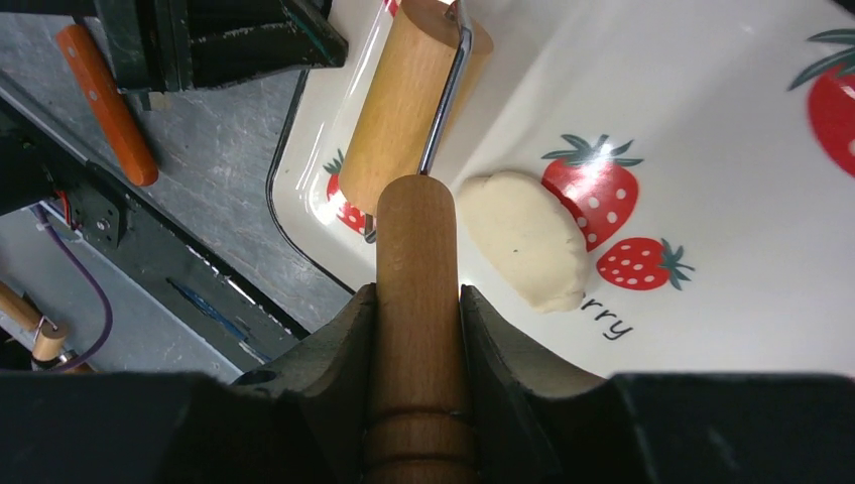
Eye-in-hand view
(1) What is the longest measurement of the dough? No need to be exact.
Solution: About 8 centimetres.
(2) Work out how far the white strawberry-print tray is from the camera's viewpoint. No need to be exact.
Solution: About 18 centimetres.
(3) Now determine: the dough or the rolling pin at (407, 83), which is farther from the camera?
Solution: The dough.
